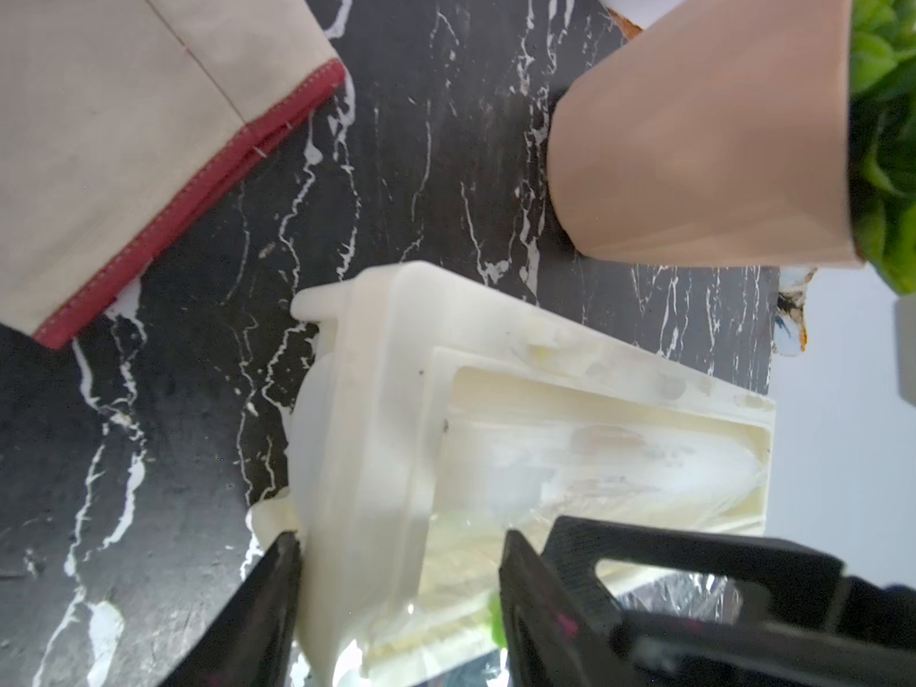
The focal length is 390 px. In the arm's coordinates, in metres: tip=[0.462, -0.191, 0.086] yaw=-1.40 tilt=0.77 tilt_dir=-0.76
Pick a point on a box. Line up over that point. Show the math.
Box: pixel (389, 385)
Where the gripper would land: (404, 553)
Error right in the image ~ -0.010 m
Error up in the image ~ 0.041 m
Image right, in the arm's axes = (cos(yaw), sin(yaw)) = (cos(-1.40), sin(-1.40)) = (0.170, -0.985)
Image up, in the arm's axes = (-sin(yaw), cos(yaw)) = (0.985, 0.170)
Move = error right * image right + error up * image up = -0.010 * (0.170, -0.985) + 0.041 * (0.985, 0.170) = (0.039, 0.017) m
New position = tip + move = (0.462, -0.191) + (0.039, 0.017) = (0.501, -0.174) m
Length of the move = sqrt(0.039**2 + 0.017**2) = 0.043 m
Lined up already (within 0.02 m)? 0.043 >= 0.02, so no
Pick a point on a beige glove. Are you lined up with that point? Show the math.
Beige glove: pixel (41, 145)
Where the gripper would land: (404, 553)
Error right in the image ~ -0.069 m
Error up in the image ~ 0.096 m
Image right, in the arm's axes = (cos(yaw), sin(yaw)) = (cos(-1.40), sin(-1.40)) = (0.170, -0.985)
Image up, in the arm's axes = (-sin(yaw), cos(yaw)) = (0.985, 0.170)
Move = error right * image right + error up * image up = -0.069 * (0.170, -0.985) + 0.096 * (0.985, 0.170) = (0.083, 0.084) m
New position = tip + move = (0.462, -0.191) + (0.083, 0.084) = (0.545, -0.107) m
Length of the move = sqrt(0.083**2 + 0.084**2) = 0.118 m
Lined up (within 0.02 m)? 0.118 >= 0.02, so no
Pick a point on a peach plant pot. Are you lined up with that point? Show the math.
Peach plant pot: pixel (701, 134)
Where the gripper would land: (404, 553)
Error right in the image ~ 0.137 m
Error up in the image ~ 0.123 m
Image right, in the arm's axes = (cos(yaw), sin(yaw)) = (cos(-1.40), sin(-1.40)) = (0.170, -0.985)
Image up, in the arm's axes = (-sin(yaw), cos(yaw)) = (0.985, 0.170)
Move = error right * image right + error up * image up = 0.137 * (0.170, -0.985) + 0.123 * (0.985, 0.170) = (0.144, -0.114) m
New position = tip + move = (0.462, -0.191) + (0.144, -0.114) = (0.606, -0.305) m
Length of the move = sqrt(0.144**2 + (-0.114)**2) = 0.184 m
Lined up (within 0.02 m)? 0.184 >= 0.02, so no
